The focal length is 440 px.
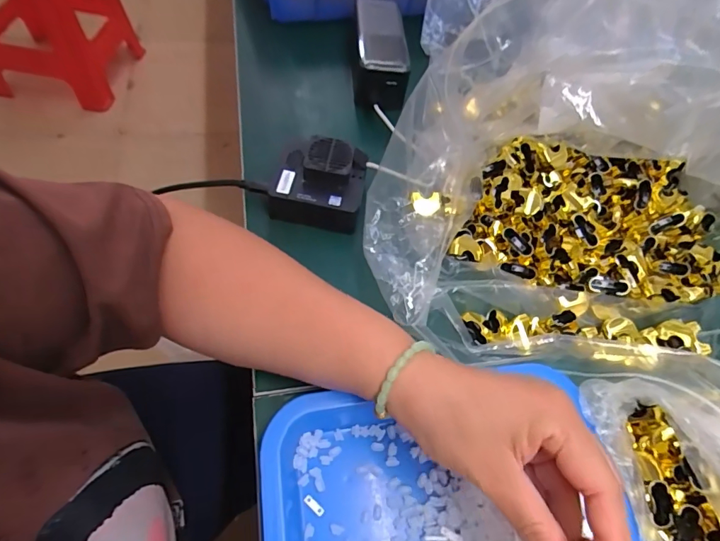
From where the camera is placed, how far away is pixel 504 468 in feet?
0.72

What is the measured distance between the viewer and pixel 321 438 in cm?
29.8

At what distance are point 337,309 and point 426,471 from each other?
0.13 meters

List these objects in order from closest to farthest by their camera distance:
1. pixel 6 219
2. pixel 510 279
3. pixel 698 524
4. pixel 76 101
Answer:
1. pixel 6 219
2. pixel 698 524
3. pixel 510 279
4. pixel 76 101

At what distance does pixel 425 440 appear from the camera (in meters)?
0.24

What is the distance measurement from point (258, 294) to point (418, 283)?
4.82 inches

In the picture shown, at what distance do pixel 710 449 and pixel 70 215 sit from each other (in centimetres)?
41.3

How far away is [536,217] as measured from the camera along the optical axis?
376mm

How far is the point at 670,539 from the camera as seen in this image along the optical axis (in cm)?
27.2

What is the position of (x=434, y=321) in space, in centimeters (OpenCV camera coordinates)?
(5.7, 3.9, 33.5)

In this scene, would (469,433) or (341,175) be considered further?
(341,175)

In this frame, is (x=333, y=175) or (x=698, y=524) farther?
(x=333, y=175)

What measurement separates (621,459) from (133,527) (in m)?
0.31

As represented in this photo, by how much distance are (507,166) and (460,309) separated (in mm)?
149

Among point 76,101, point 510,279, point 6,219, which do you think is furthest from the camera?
point 76,101

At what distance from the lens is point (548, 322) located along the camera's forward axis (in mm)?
345

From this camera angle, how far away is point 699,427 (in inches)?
11.27

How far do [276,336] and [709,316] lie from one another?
0.38 m

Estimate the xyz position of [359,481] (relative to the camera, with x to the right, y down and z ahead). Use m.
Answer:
(0.000, 0.139, 0.288)

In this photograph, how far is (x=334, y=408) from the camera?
0.949ft

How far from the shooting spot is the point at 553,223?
370 mm

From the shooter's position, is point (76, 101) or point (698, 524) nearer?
point (698, 524)

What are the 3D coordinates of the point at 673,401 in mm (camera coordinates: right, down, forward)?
(213, 89, 295)
